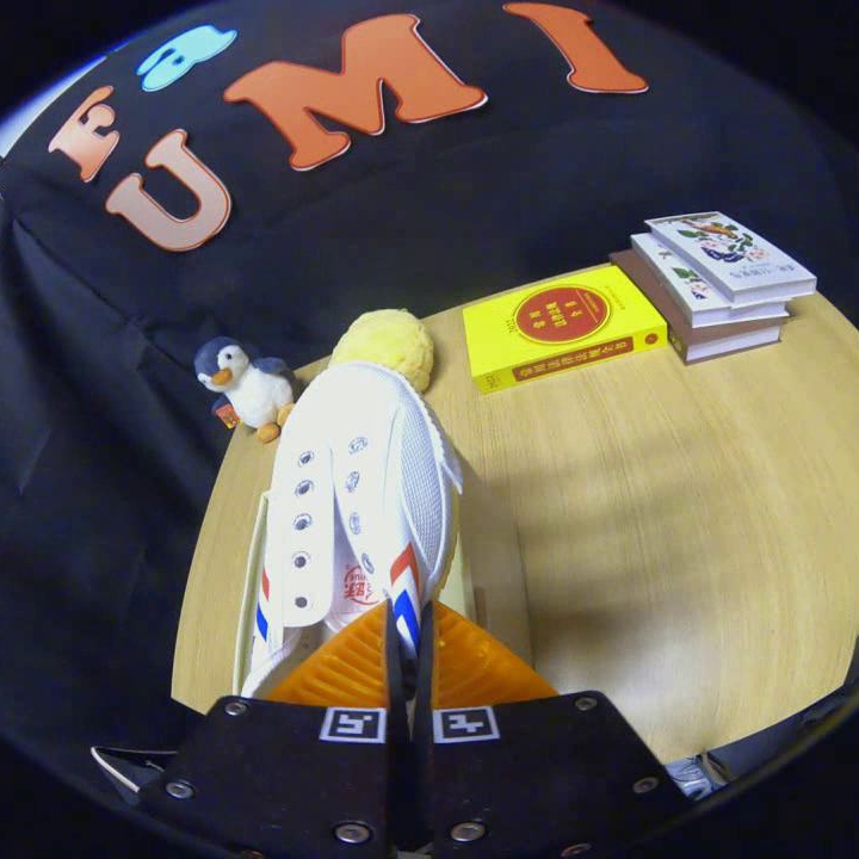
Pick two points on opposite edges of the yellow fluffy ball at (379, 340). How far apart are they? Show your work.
Real span ≈ 13.6 cm
Edge pixels: (346, 331), (436, 358)
Apparent span = √((436 − 346)² + (358 − 331)²) = 94 px
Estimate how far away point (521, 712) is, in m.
0.065
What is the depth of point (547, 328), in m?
0.486
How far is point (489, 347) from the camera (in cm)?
51.5
